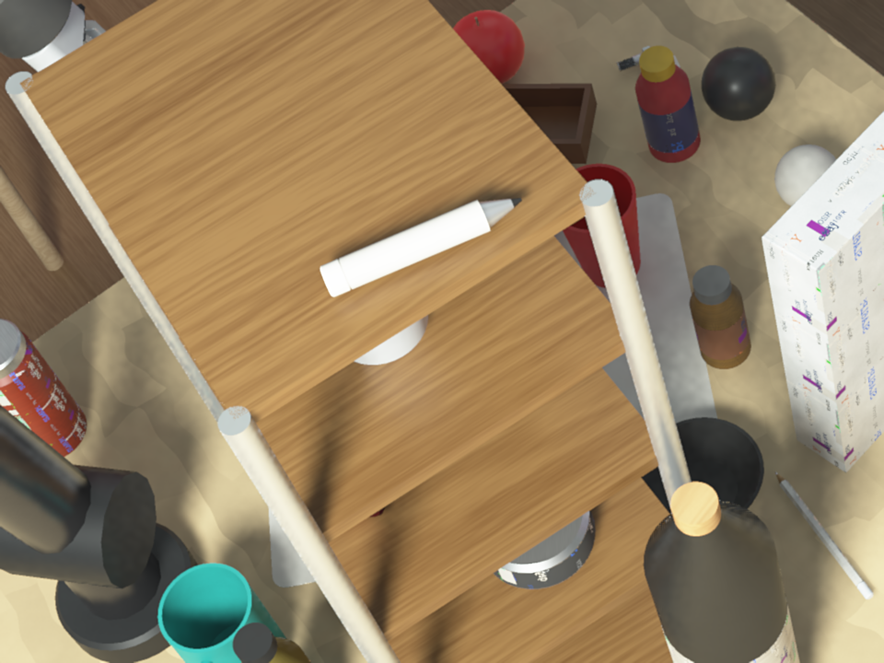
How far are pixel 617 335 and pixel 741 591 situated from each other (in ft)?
0.692

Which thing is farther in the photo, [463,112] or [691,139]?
[691,139]

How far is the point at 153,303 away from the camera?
1.415m

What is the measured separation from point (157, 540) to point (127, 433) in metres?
0.145

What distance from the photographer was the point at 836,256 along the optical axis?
137.5 centimetres

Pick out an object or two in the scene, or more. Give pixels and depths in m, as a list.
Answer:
- bottle (717,583): 1.288 m

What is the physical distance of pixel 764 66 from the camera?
177.2 centimetres

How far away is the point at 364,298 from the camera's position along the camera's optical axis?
108.0 centimetres

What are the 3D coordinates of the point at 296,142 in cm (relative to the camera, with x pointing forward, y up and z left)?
(115.3, 10.9, 8.4)

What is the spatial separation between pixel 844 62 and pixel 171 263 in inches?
35.16

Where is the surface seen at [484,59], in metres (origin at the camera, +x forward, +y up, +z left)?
(1.854, 0.251, -0.040)

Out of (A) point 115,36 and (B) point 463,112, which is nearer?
(B) point 463,112

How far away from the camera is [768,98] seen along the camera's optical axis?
177.9cm

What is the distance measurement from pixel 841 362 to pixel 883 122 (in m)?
0.180

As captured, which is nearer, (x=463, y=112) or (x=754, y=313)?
(x=463, y=112)

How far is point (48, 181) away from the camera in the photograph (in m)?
3.037

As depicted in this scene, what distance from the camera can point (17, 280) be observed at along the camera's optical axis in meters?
2.944

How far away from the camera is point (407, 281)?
1.080 m
